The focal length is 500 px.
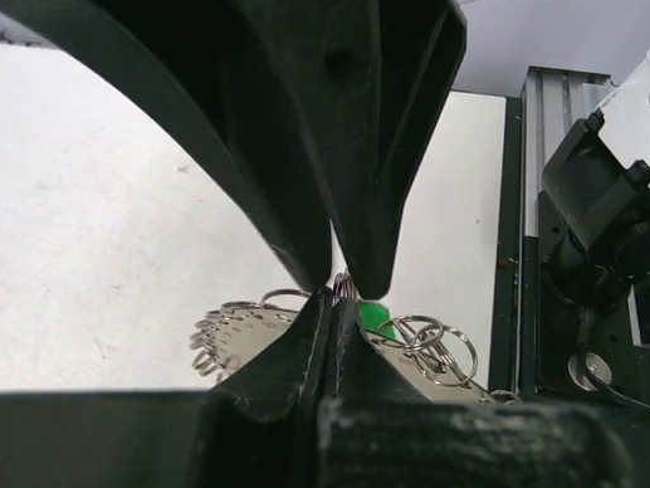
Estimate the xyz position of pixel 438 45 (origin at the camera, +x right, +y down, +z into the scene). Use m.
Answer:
(0.029, -0.051, 0.126)

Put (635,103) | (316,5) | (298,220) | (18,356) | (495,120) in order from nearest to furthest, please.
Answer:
(316,5), (298,220), (635,103), (18,356), (495,120)

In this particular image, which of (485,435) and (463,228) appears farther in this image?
(463,228)

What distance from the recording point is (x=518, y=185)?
473 mm

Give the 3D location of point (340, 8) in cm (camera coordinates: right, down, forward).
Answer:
(0.2, -3.4, 7.2)

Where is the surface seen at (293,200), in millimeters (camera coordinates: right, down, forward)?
(-8, -11, 127)

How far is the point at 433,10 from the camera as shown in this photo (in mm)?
114

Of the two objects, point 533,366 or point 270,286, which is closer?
point 533,366

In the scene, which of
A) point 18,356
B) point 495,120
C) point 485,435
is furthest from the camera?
point 495,120

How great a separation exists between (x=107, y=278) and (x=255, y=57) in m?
0.386

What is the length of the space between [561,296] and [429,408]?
39.0cm

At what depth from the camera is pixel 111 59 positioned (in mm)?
90

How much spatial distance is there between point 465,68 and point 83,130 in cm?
45.2

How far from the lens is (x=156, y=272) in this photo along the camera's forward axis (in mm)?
437

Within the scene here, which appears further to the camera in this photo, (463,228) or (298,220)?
(463,228)

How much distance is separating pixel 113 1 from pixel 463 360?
34.4 cm

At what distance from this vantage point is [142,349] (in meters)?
0.392

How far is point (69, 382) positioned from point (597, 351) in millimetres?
395

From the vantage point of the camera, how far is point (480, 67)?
0.591 metres

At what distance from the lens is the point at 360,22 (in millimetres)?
74

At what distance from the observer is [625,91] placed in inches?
10.54

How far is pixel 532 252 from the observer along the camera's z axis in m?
0.416

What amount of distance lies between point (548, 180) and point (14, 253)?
1.503 feet
